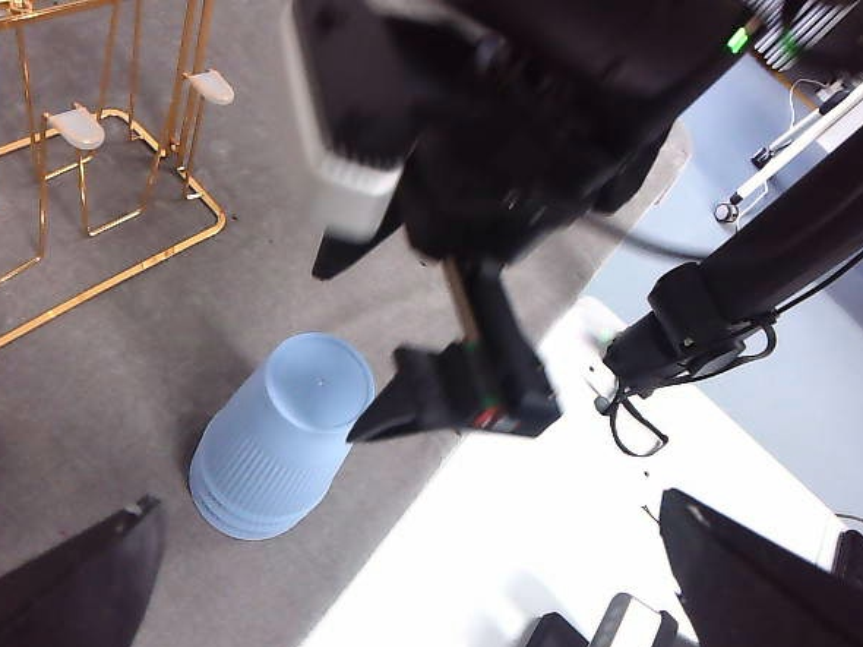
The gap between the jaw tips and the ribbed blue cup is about nine inches.
